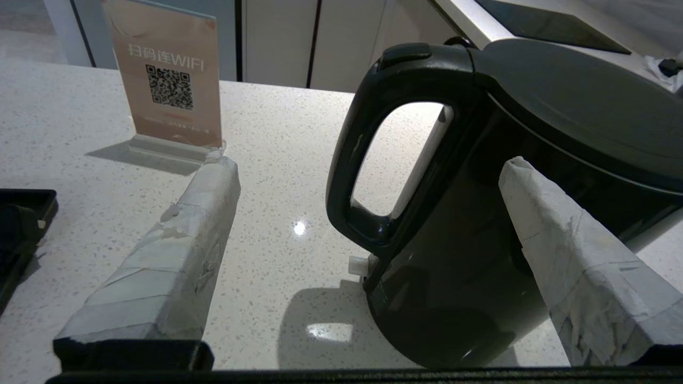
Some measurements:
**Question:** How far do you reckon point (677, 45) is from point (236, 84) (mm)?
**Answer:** 1398 mm.

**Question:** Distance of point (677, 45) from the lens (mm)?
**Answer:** 1079 mm.

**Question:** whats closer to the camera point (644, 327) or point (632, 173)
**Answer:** Point (644, 327).

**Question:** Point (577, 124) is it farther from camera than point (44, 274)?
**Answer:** No.

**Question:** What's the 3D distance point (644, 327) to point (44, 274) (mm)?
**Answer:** 366 mm.

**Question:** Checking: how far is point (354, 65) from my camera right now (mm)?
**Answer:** 1768 mm.

